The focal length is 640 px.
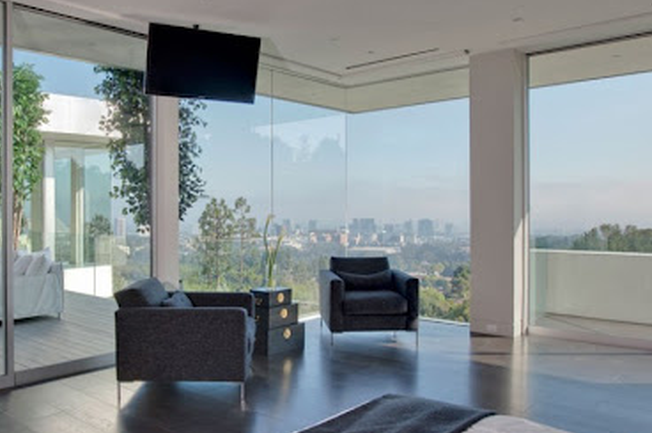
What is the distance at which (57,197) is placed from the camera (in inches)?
211

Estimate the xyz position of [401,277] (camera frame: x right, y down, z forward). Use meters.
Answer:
(0.81, 0.67, 7.00)

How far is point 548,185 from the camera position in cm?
737

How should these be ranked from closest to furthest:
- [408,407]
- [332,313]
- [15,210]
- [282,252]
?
[408,407]
[15,210]
[332,313]
[282,252]

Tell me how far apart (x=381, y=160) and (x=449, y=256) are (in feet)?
5.44

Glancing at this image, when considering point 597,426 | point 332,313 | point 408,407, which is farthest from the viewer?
point 332,313

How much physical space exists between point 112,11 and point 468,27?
11.0ft

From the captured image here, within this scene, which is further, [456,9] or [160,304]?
[456,9]

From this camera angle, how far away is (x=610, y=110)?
704 centimetres

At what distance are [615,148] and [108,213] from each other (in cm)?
520

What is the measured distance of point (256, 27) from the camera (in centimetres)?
608

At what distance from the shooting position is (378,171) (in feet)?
29.6

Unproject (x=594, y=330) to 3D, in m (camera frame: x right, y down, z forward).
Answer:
(2.85, 1.24, 7.04)

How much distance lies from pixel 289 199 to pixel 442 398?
3.95 m

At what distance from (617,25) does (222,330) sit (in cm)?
483

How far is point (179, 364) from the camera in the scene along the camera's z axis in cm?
455

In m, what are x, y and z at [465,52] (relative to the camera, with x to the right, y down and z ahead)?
(1.54, -1.83, 7.44)

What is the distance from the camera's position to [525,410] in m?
4.53

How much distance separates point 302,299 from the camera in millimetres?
8368

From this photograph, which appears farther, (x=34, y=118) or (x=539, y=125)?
(x=539, y=125)

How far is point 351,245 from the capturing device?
29.8 ft

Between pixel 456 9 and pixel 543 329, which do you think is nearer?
pixel 456 9

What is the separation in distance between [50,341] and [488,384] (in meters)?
3.70
